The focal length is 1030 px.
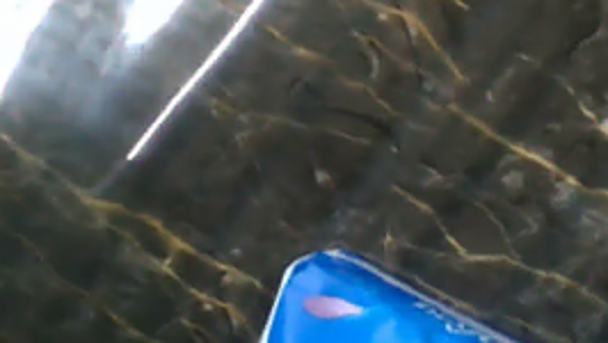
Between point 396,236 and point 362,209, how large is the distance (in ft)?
0.065

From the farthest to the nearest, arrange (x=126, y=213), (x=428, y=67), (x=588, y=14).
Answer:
(x=126, y=213) > (x=428, y=67) > (x=588, y=14)

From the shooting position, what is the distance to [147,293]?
1.624 feet

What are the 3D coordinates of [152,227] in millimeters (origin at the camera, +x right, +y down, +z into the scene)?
(-71, 27, 495)

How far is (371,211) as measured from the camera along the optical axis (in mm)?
453

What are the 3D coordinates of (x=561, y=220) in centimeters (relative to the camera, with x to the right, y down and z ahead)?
(10.7, 2.0, 42.2)

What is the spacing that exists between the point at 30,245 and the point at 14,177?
3.5 cm

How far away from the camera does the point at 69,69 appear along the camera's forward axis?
525 millimetres

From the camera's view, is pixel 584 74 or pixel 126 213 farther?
pixel 126 213

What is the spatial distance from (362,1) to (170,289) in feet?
0.525

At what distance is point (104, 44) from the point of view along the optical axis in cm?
51.8

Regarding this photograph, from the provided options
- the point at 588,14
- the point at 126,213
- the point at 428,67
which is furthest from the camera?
the point at 126,213

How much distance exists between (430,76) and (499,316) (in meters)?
0.107

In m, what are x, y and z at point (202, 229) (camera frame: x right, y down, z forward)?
(-0.047, 0.027, 0.485)

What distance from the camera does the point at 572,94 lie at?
42.0cm

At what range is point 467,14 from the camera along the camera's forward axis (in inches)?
17.26

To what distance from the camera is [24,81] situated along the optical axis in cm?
53.3

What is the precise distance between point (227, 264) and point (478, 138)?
0.131 metres

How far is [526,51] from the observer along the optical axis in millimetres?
428

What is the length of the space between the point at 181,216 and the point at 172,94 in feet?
0.190

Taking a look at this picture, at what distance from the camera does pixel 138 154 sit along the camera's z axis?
0.504 m
